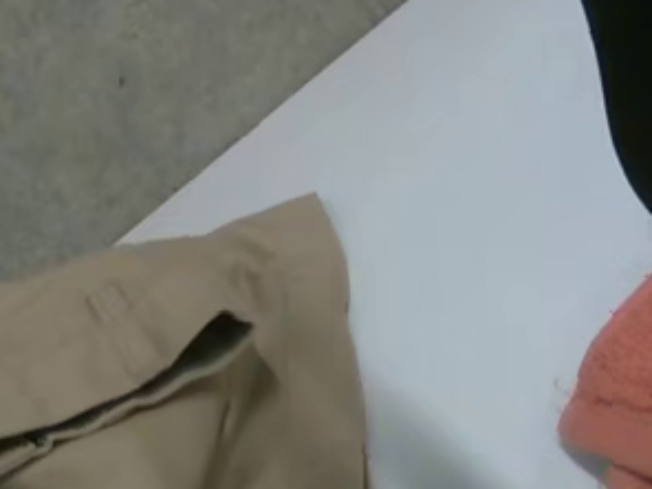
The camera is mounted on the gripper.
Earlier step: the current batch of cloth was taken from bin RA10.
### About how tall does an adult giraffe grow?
An adult giraffe usually stands about 4.3 to 5.7 metres tall.

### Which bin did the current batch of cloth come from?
Bin RA10

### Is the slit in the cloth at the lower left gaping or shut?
Gaping open

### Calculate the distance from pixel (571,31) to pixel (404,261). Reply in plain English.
Pixel (404,261) lies at a distance from pixel (571,31) of about 18.2 centimetres.

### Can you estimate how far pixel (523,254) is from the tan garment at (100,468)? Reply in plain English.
The actual distance between the tan garment at (100,468) and pixel (523,254) is close to 19.0 centimetres.

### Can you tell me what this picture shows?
A tan piece of clothing or fabric and part of a coral-coloured cloth lie on a white surface, with a grey floor at the upper left and a black shape at the upper right edge.

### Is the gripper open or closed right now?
I can't tell, because not enough of the gripper is in view.

